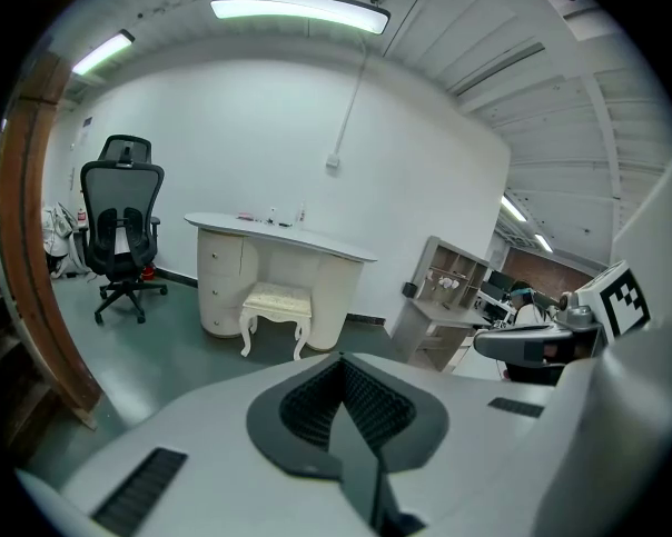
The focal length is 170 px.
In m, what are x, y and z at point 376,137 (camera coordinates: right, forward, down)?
(0.314, 1.110, -1.034)

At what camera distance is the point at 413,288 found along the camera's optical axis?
1.40 m

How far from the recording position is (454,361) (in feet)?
4.78

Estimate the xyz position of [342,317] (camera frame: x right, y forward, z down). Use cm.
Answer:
(4.0, 106.4, 31.9)

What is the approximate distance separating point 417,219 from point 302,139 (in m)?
1.12

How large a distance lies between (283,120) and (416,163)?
3.635 feet

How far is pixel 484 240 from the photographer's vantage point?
1.50m

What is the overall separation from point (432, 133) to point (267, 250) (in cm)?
173.4

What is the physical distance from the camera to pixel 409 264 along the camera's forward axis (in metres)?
1.45

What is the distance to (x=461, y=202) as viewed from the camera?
1345 mm

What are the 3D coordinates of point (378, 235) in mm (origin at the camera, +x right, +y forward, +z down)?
(348, 1332, -274)

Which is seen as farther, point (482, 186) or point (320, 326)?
point (482, 186)

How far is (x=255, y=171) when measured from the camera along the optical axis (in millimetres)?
1074

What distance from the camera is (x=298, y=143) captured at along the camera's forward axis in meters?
1.06

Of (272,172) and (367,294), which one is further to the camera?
(367,294)

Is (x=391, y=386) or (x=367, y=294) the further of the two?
(x=367, y=294)

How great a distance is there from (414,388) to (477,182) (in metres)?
2.10

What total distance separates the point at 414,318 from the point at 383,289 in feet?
1.25

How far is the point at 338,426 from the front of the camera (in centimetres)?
62.5

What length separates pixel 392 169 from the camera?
1.20m

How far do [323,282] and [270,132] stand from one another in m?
1.16

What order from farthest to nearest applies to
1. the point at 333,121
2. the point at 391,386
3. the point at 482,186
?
the point at 482,186 → the point at 333,121 → the point at 391,386

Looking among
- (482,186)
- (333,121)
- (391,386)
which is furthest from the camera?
(482,186)
